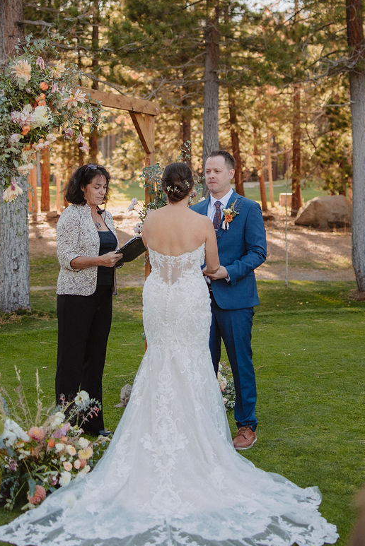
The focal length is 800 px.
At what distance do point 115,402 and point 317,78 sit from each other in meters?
8.01

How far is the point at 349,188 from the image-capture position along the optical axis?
84.0 feet

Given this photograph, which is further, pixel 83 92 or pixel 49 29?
pixel 49 29

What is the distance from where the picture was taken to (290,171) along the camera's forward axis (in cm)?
3023

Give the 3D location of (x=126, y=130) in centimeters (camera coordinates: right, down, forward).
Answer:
(-163, -414, 2301)

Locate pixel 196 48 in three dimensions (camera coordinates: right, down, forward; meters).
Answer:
(0.29, -4.78, 16.74)

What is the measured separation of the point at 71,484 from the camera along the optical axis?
462cm

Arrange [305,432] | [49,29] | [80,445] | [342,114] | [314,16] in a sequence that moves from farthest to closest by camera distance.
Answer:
[342,114] > [314,16] > [49,29] > [305,432] > [80,445]

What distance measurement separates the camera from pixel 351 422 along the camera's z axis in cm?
611

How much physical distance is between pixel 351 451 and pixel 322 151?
20.6 m

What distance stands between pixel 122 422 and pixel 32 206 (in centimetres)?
2552

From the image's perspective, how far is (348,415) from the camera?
629cm

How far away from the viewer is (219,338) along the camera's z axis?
19.2ft

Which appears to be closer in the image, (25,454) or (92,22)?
(25,454)

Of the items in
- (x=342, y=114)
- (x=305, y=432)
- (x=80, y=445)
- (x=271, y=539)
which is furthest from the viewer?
(x=342, y=114)

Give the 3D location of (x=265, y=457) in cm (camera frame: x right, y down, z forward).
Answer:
(55, 122, 539)

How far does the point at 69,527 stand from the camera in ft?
13.8

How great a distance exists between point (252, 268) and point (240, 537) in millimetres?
2149

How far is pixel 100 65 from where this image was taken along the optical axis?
11998 millimetres

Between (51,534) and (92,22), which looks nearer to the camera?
(51,534)

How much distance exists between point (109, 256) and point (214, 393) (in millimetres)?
1263

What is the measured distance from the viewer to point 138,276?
18494 millimetres

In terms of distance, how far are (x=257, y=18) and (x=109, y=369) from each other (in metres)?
9.25
